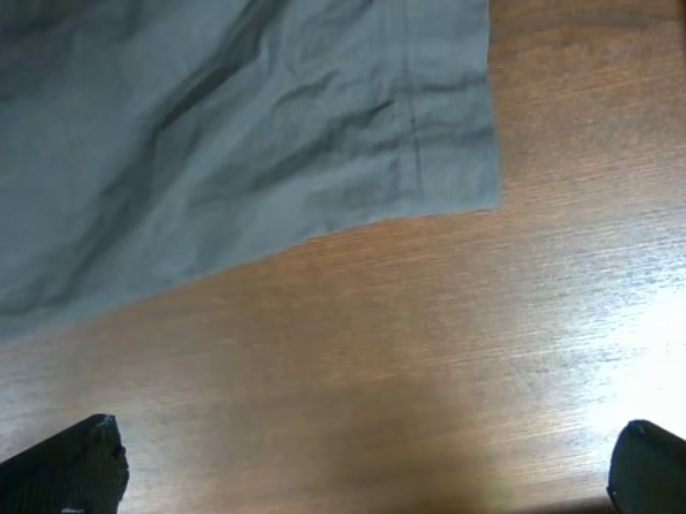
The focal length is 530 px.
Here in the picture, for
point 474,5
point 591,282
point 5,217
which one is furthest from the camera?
point 5,217

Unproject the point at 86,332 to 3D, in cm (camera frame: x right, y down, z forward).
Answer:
(-17.2, 5.1, 36.0)

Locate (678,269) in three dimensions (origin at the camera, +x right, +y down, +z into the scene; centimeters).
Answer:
(20.4, 0.7, 30.8)

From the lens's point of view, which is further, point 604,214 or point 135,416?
point 135,416

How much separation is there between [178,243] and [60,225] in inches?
3.07

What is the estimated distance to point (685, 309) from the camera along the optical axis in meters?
0.313

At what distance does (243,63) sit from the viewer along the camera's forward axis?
307 millimetres

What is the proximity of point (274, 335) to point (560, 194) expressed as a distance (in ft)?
0.653

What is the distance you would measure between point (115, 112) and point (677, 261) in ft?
1.153

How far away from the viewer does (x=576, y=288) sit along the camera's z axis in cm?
31.7

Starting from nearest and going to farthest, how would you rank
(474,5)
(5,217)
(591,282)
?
(474,5), (591,282), (5,217)

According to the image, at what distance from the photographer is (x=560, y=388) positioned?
33.4 cm

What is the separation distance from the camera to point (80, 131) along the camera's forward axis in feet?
1.073

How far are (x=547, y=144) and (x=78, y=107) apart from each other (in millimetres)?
281

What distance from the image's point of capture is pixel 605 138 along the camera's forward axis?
0.295m

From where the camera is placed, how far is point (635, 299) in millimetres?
315

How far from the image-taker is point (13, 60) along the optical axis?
1.054 feet

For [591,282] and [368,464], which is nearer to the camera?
[591,282]

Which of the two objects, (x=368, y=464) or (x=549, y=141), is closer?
(x=549, y=141)

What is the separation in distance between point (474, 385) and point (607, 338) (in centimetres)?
8.9

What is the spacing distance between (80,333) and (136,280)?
58 millimetres

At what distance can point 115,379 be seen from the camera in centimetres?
36.6

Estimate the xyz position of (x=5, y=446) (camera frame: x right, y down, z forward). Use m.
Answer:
(-0.243, 0.138, 0.389)
